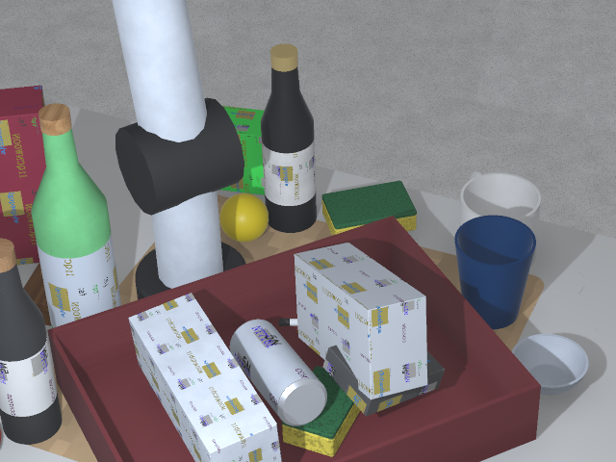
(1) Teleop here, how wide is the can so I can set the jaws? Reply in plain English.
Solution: About 0.05 m across.
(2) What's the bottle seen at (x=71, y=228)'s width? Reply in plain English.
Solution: My estimate is 0.07 m.
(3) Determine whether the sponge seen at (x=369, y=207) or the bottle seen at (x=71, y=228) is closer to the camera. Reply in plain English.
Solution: The bottle sits closer.
